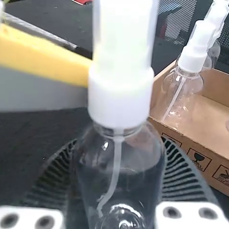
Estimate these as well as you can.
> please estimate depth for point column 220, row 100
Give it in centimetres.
33.8 cm.
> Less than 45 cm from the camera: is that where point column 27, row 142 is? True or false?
True.
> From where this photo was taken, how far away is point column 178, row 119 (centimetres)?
25.7 cm.
